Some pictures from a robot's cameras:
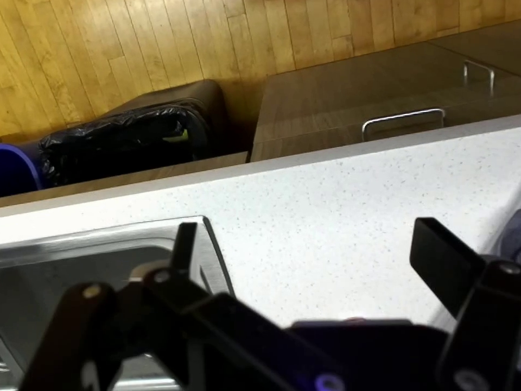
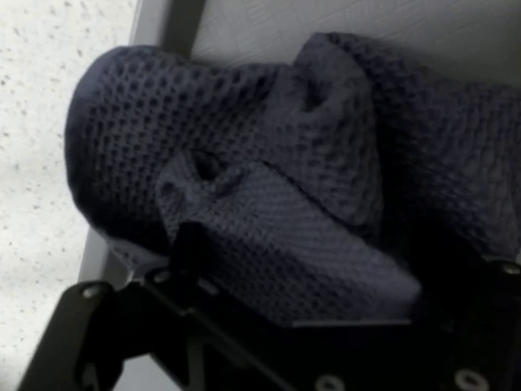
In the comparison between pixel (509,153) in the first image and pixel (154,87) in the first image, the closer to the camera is pixel (509,153) in the first image.
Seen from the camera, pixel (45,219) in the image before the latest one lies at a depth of 50.9 cm.
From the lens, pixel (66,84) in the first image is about 130.3 cm away.
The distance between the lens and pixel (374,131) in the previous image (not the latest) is 54.3 cm.
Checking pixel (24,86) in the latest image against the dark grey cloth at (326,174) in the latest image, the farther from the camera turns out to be pixel (24,86) in the latest image.
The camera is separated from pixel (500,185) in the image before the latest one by 45.1 cm.
